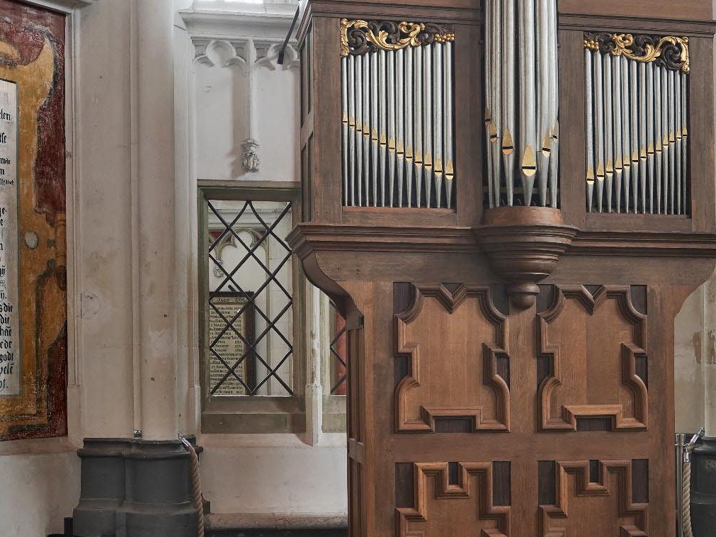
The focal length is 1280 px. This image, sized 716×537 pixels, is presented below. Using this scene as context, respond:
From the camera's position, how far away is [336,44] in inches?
264

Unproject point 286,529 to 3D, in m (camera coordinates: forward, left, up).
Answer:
(8.61, 0.47, -1.74)

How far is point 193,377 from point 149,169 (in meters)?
1.47

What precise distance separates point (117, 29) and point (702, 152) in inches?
153

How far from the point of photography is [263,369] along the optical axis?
375 inches

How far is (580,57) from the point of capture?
272 inches

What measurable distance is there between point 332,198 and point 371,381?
0.98 metres

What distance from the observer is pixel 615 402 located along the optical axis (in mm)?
6987

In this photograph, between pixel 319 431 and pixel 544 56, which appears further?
pixel 319 431

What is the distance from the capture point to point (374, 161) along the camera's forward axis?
22.1 ft

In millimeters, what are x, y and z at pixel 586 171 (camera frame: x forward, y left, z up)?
(6927, -1248, 531)

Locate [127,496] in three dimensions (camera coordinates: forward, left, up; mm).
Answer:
(8315, 1462, -1456)

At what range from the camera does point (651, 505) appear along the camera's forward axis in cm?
692

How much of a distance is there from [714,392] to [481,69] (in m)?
3.24

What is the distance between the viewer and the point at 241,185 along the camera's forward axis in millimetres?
9173

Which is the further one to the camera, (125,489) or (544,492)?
(125,489)

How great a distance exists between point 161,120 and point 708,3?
3580 millimetres

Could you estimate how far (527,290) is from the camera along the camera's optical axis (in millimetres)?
6772

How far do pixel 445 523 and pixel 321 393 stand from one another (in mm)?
2515

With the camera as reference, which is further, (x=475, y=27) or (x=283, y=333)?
(x=283, y=333)

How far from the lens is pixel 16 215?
8.16 meters
